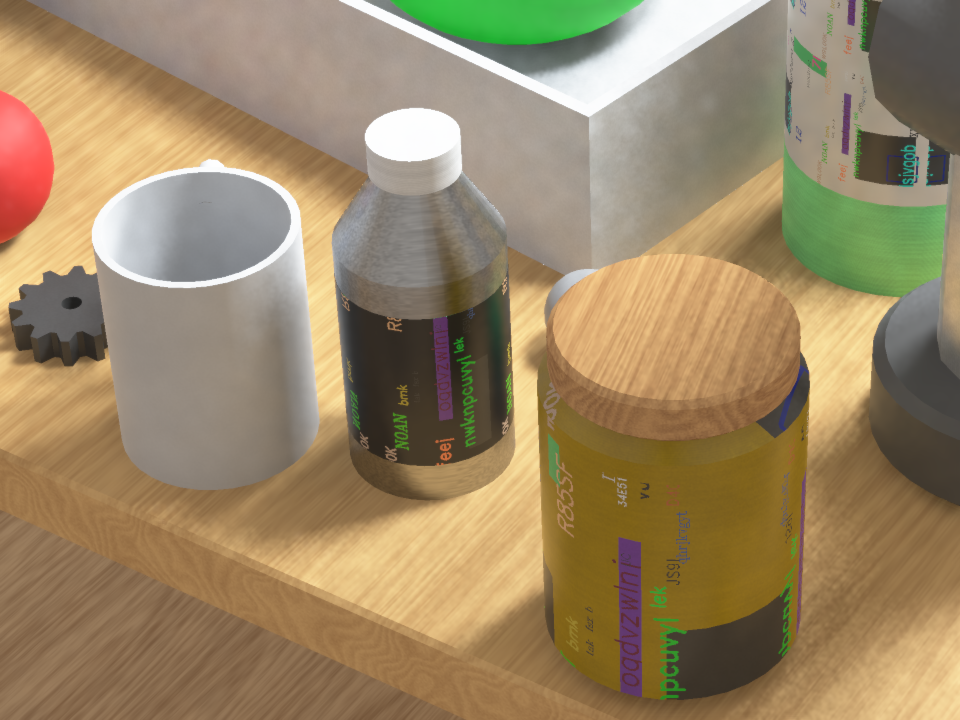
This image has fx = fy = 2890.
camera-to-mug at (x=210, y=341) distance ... 935 millimetres
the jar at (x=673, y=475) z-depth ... 823 millimetres
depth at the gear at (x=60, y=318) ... 1034 millimetres
